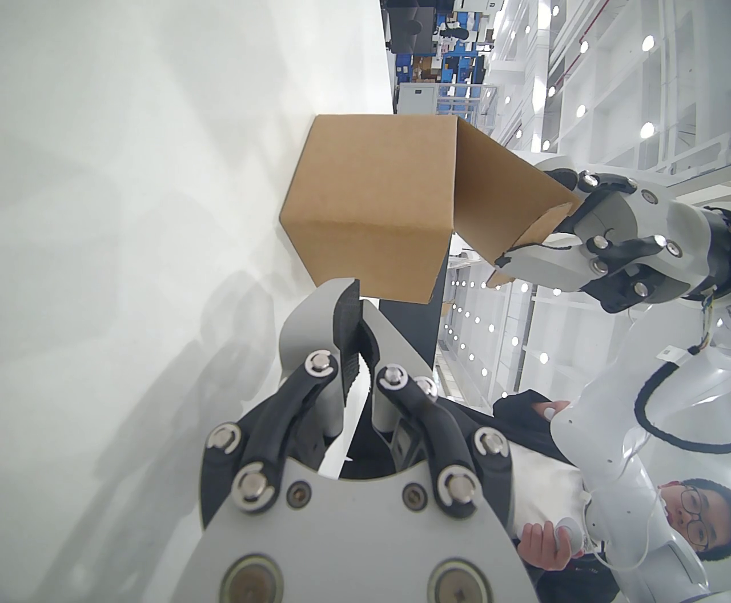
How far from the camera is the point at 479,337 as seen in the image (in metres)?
5.760

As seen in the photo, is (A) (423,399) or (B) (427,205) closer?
(A) (423,399)

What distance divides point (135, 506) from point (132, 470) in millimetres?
11

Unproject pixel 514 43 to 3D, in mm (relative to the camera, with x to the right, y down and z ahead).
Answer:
(3233, -5375, 5128)

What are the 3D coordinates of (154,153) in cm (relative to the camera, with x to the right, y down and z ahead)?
(-5.0, -3.7, 6.4)

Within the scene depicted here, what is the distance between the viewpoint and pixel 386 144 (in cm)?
14.2

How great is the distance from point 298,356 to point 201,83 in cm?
8.5

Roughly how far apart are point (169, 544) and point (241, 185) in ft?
0.396

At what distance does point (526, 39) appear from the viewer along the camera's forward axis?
492.4 centimetres

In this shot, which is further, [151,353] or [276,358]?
[276,358]

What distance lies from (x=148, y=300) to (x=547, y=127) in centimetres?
710.6

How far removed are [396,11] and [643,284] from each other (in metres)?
4.681

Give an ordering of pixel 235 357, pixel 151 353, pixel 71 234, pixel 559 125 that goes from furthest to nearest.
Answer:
pixel 559 125
pixel 235 357
pixel 151 353
pixel 71 234

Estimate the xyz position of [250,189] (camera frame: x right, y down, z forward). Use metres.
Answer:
(-0.042, -0.046, 0.106)

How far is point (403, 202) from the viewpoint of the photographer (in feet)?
0.416

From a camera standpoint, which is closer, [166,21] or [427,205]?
[166,21]

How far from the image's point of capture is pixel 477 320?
5815 millimetres

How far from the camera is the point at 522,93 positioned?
527.1cm

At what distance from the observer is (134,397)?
0.212 ft

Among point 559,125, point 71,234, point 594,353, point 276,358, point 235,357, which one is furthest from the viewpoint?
point 559,125

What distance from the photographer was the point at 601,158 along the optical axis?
4056 millimetres

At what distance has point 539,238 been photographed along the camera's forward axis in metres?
0.144
